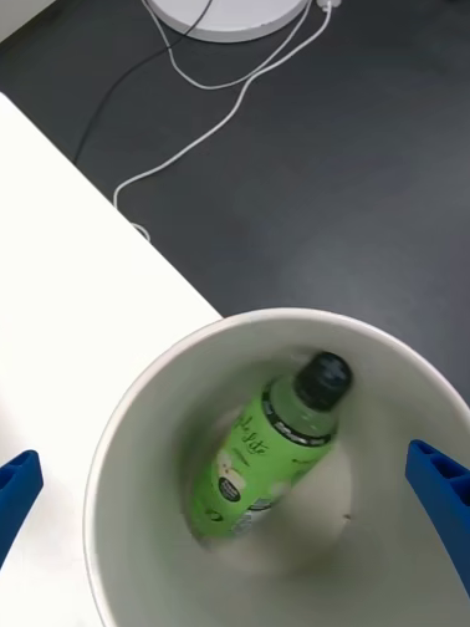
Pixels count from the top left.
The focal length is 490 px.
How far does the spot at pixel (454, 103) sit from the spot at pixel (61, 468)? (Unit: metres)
1.49 metres
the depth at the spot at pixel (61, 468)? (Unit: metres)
0.47 metres
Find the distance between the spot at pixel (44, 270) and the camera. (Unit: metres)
0.53 metres
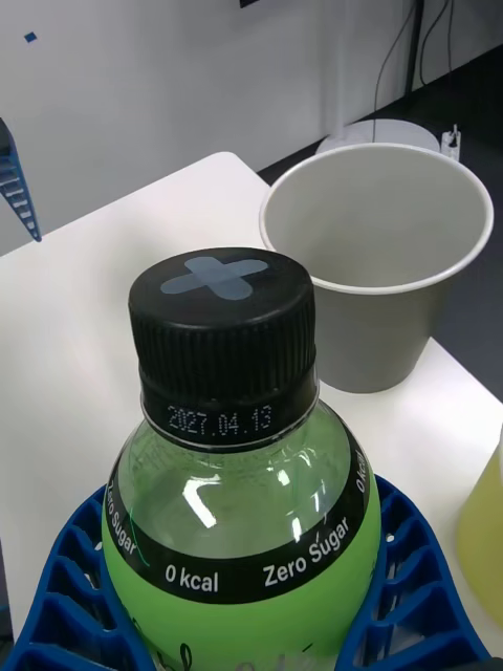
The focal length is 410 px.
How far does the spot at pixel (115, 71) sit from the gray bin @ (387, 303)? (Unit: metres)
1.56 metres
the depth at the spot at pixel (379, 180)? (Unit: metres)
0.46 metres
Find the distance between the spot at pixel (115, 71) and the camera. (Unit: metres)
1.45 metres
